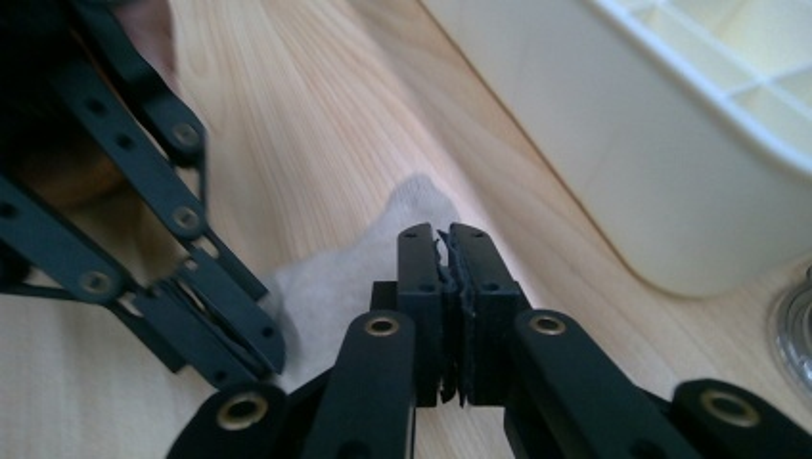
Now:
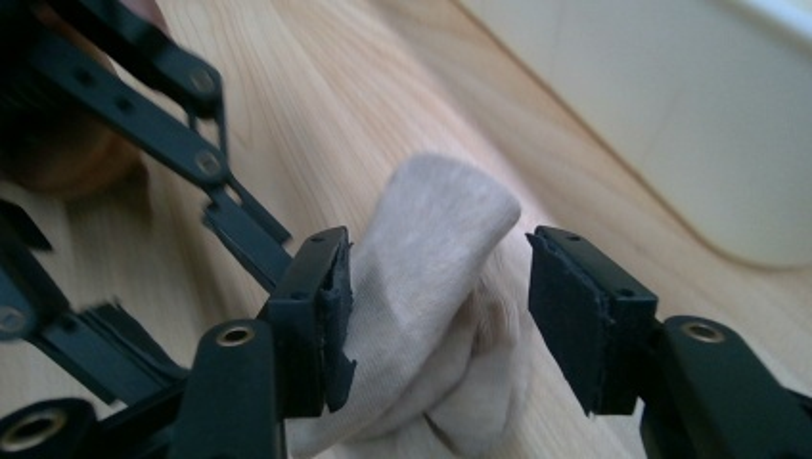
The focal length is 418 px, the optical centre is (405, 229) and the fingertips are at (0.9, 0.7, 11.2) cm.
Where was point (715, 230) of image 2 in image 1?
[639, 259]
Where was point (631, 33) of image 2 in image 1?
[580, 78]
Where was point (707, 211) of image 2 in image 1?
[633, 241]
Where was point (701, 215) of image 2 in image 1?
[628, 244]
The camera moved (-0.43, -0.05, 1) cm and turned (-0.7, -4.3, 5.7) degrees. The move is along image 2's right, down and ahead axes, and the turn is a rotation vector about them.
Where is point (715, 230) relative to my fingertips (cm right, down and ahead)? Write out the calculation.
Match in image 1: (639, 259)
Lens distortion: small
Corrected for the turn = (639, 259) rotated by (0.7, 4.3, -5.7) degrees = (684, 229)
Disparity in x = 684 - 715 = -31 px
Pixels from centre = 684 - 405 = 279 px
Depth = (focal length × move right - pixels from centre × move ahead) / disparity = (418 × (-0.43) - 279 × 1) / (-31) = (-179.74 - 279) / (-31) = -458.74 / (-31) = 14.8 cm
Right of the camera = (x - centre x) × depth / focal length = (715 - 405) × 14.8 / 418 = 11.0 cm
Down from the camera = (y - centre y) × depth / focal length = (230 - 229) × 14.8 / 418 = 0.0 cm
Offset = (right, down, depth) - fingertips = (11.0, 0.0, 14.8) - (0.9, 0.7, 11.2) = (10.1, -0.7, 3.6) cm
Would closing now pinch that exact spot? no
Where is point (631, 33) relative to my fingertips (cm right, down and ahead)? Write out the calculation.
Match in image 1: (580, 78)
Lens distortion: small
Corrected for the turn = (580, 78) rotated by (0.7, 4.3, -5.7) degrees = (602, 48)
Disparity in x = 602 - 631 = -29 px
Pixels from centre = 602 - 405 = 197 px
Depth = (focal length × move right - pixels from centre × move ahead) / disparity = (418 × (-0.43) - 197 × 1) / (-29) = (-179.74 - 197) / (-29) = -376.74 / (-29) = 13.0 cm
Right of the camera = (x - centre x) × depth / focal length = (631 - 405) × 13.0 / 418 = 7.0 cm
Down from the camera = (y - centre y) × depth / focal length = (33 - 229) × 13.0 / 418 = -6.1 cm
Offset = (right, down, depth) - fingertips = (7.0, -6.1, 13.0) - (0.9, 0.7, 11.2) = (6.1, -6.8, 1.8) cm
Would closing now pinch that exact spot? no
